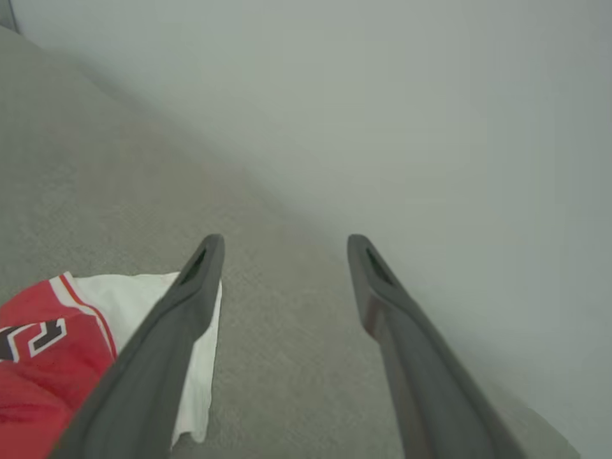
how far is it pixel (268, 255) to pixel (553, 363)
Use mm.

439 millimeters.

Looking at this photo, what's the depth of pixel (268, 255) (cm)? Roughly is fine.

37 centimeters.

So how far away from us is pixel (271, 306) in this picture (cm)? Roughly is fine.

33 centimeters.

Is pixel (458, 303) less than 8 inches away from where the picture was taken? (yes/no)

No.

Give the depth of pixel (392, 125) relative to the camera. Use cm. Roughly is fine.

38 centimeters.

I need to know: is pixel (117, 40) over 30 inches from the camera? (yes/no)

No.

